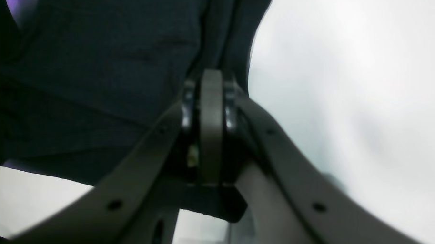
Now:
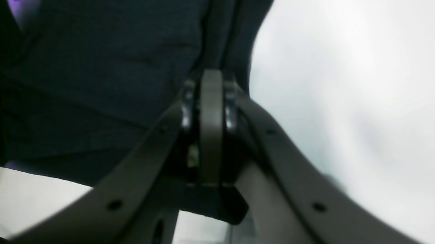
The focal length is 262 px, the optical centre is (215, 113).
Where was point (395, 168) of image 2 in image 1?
[394, 167]
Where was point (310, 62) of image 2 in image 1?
[309, 60]
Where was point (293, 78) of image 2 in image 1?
[292, 76]
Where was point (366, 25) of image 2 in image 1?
[366, 23]
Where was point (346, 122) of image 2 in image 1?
[346, 121]
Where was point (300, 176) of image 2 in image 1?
on the gripper
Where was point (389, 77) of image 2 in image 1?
[389, 76]
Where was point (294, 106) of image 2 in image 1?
[293, 105]
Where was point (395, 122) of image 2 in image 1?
[395, 120]
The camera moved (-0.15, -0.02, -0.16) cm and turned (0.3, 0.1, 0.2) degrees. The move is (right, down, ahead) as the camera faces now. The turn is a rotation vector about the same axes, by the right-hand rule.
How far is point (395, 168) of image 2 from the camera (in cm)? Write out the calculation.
Match in image 1: (394, 167)
Lens distortion: small
Corrected for the turn = (394, 167) rotated by (-0.3, -0.1, -0.2) degrees = (394, 168)
Parallax in x = 394 − 395 = -1 px, too small to triangulate
Depth by eye ≈ 18.9 cm
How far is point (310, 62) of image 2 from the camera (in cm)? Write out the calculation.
Match in image 1: (309, 60)
Lens distortion: small
Corrected for the turn = (309, 60) rotated by (-0.3, -0.1, -0.2) degrees = (308, 61)
Parallax in x = 308 − 310 = -2 px, too small to triangulate
Depth by eye ≈ 20.5 cm
